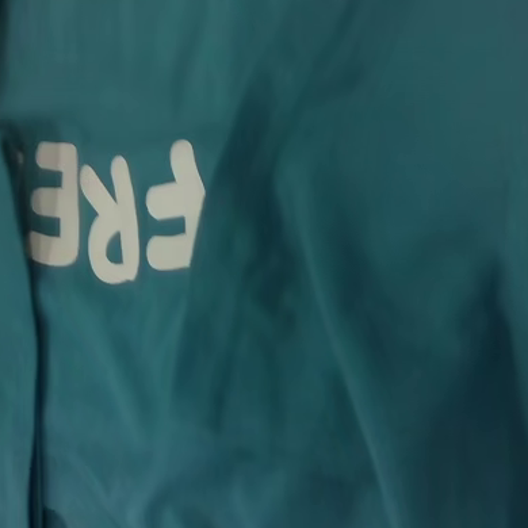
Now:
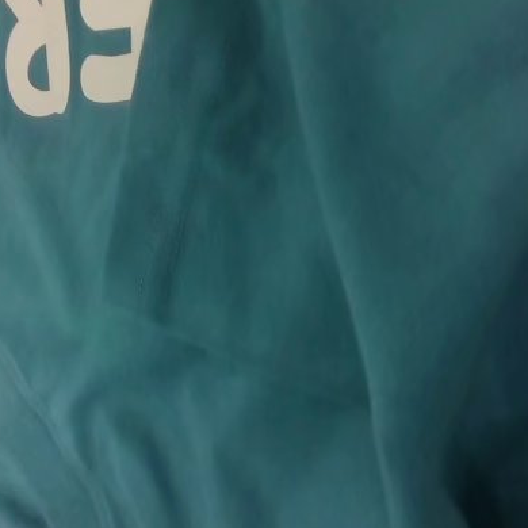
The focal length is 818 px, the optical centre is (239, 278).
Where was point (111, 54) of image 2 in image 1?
[170, 235]
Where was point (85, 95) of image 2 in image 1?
[151, 265]
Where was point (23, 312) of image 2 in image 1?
[102, 436]
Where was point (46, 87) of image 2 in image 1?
[120, 261]
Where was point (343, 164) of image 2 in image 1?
[343, 304]
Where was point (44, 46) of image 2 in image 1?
[118, 232]
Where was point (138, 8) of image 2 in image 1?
[191, 204]
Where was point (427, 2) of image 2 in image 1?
[391, 194]
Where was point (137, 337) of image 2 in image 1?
[197, 447]
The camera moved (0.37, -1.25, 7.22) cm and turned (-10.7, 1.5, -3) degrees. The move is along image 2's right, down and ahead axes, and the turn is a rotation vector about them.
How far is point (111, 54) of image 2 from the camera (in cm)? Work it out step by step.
Match in image 1: (170, 235)
Lens distortion: small
Without the rotation = (170, 235) rotated by (10.7, -1.5, 3) degrees = (153, 74)
Parallax in x = 153 − 111 = 42 px
Pixels from centre = 153 − 239 = -86 px
Depth = (focal length × move right − pixels from centre × move ahead) ÷ parallax = (818 × 0.37 − (-86) × 7.22) ÷ 42 = (302.66 − (-620.92)) ÷ 42 = 923.58 ÷ 42 = 22.0 cm
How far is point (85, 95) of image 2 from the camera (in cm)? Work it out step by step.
Match in image 1: (151, 265)
Lens distortion: small
Without the rotation = (151, 265) rotated by (10.7, -1.5, 3) degrees = (132, 104)
Parallax in x = 132 − 85 = 47 px
Pixels from centre = 132 − 239 = -107 px
Depth = (focal length × move right − pixels from centre × move ahead) ÷ parallax = (818 × 0.37 − (-107) × 7.22) ÷ 47 = (302.66 − (-772.54)) ÷ 47 = 1075.2 ÷ 47 = 22.9 cm
